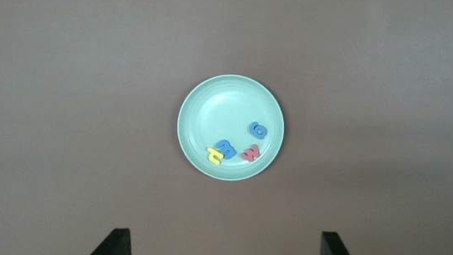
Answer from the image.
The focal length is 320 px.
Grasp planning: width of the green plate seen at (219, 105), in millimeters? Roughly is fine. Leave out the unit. 200
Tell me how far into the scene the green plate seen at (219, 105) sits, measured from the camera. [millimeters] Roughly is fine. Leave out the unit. 620
